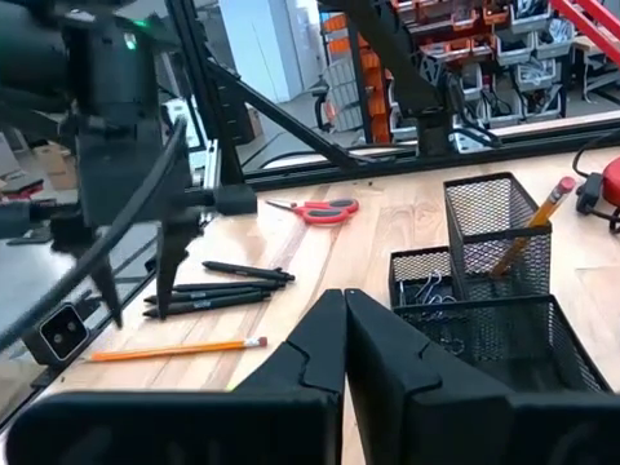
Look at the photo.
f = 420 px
Operator: Guess how far point <118, 154> is from the lens.
Robot: Close to 10.4 inches.
Operator: Guess how far point <116, 331> is from the lens.
Robot: Close to 17.5 inches.
Operator: Guess how far point <599, 25> is from the lens.
Robot: Close to 18.4 inches.
Operator: Guess how far point <481, 163> is from the lens.
Robot: Close to 25.5 inches.
Operator: Guess how far point <539, 199> is from the lens.
Robot: Close to 20.0 inches.
